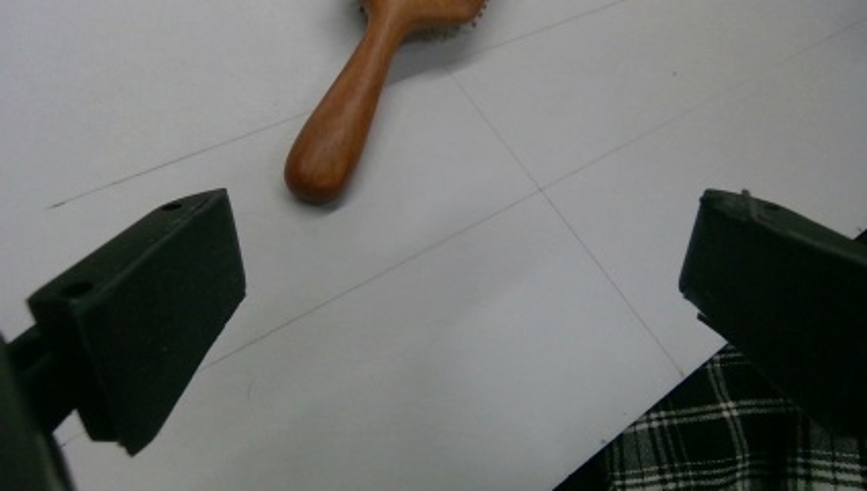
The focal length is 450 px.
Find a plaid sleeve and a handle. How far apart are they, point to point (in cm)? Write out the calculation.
Plaid sleeve: pixel (724, 436), depth ≈ 18.9 cm
Handle: pixel (326, 150), depth ≈ 19.4 cm
Gap across the image ≈ 21.2 cm
Depth gap = 19.4 − 18.9 = 0.5 cm
Straight-line distance = √(gap across the image² + depth gap²) = √(21.2² + 0.5²) = 21.2 cm
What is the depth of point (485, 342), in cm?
19.0
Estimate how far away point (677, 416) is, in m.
0.192
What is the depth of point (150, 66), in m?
0.222
